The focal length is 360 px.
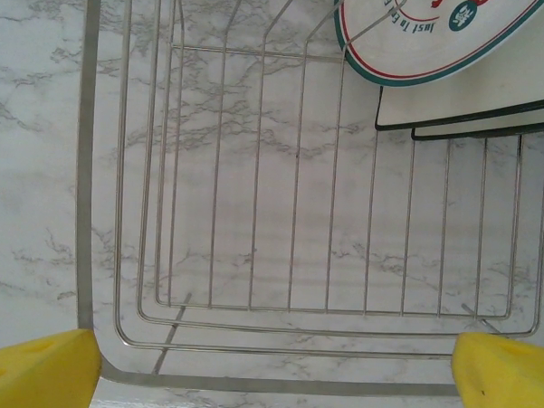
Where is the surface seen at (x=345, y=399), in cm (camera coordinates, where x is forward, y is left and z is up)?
(29.9, -6.3, -16.7)

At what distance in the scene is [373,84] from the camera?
299mm

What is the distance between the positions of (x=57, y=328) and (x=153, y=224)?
0.378 ft

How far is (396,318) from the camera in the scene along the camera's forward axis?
301 millimetres

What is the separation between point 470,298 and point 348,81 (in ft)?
0.700

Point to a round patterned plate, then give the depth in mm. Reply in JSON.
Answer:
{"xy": [437, 33], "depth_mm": 217}

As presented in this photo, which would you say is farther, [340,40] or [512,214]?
[512,214]

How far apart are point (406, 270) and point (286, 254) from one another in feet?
0.341

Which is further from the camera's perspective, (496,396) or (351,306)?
(351,306)

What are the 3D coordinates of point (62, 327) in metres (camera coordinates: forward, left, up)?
(0.286, 0.170, -0.101)

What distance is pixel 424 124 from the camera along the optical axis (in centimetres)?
23.5

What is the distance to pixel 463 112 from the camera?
214 mm

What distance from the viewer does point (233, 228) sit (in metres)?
0.293

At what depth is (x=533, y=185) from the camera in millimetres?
306

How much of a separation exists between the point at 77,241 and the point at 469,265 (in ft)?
0.978

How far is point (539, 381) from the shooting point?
0.064 m

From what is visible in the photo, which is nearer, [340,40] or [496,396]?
[496,396]

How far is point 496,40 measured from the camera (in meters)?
0.176
